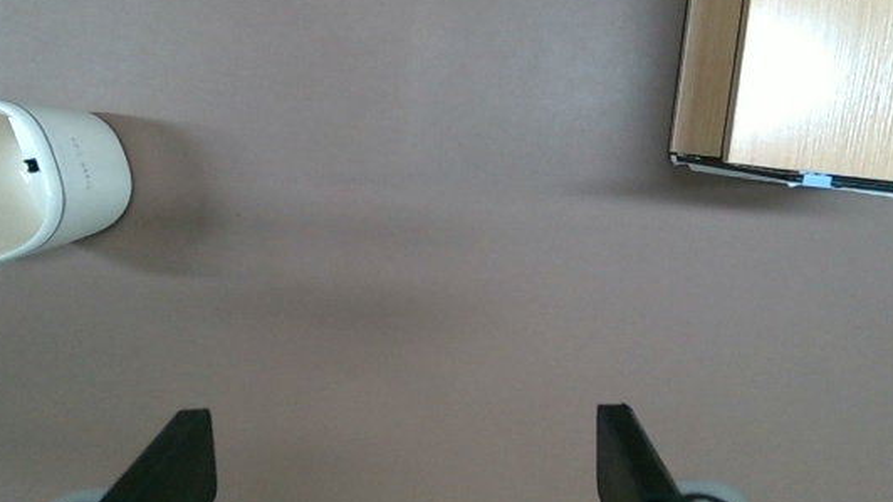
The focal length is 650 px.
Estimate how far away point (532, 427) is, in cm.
64.3
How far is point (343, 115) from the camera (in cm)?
62.9
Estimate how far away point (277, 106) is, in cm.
63.2
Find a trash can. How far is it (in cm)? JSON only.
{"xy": [10, 180], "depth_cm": 58.3}
